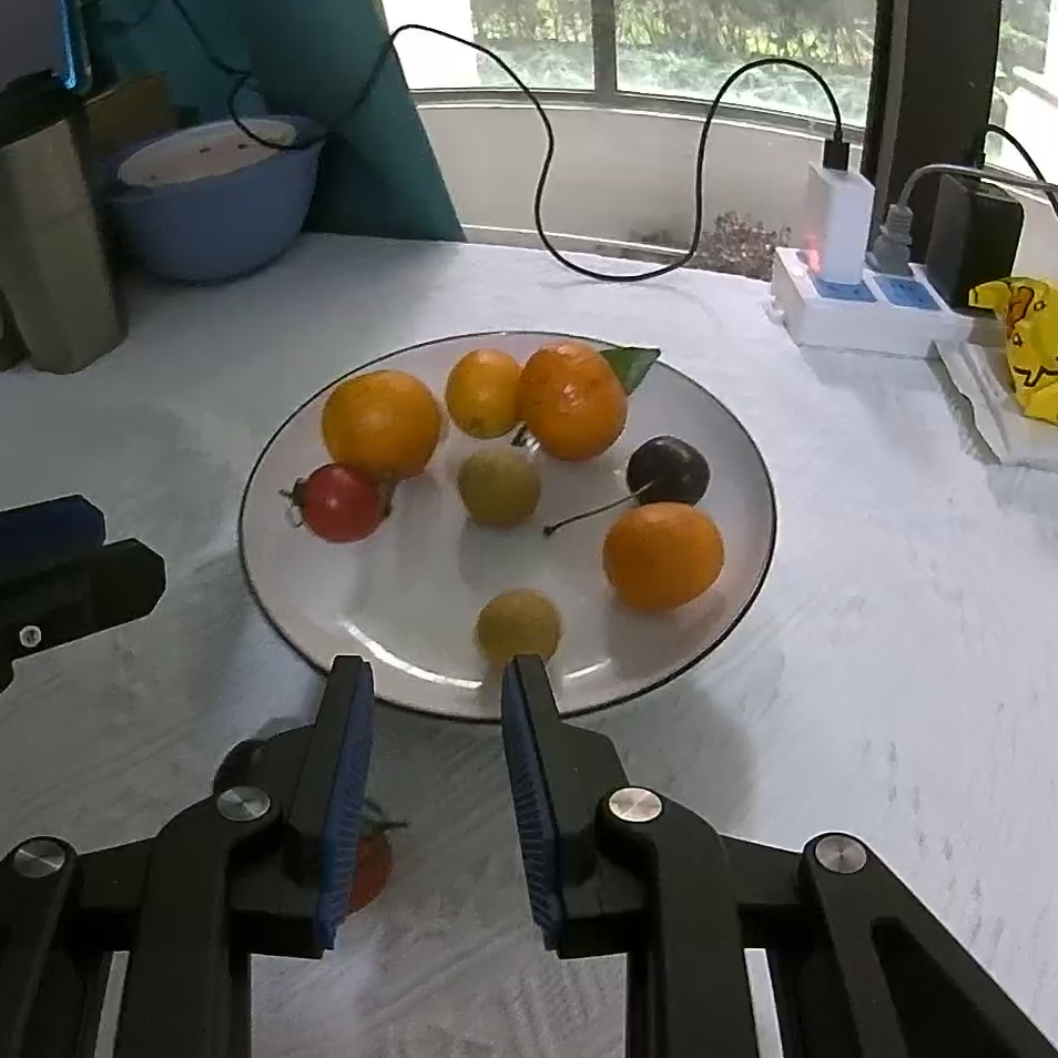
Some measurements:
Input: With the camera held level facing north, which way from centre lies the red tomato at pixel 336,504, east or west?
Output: west
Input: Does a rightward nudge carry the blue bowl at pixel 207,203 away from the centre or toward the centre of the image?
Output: toward the centre
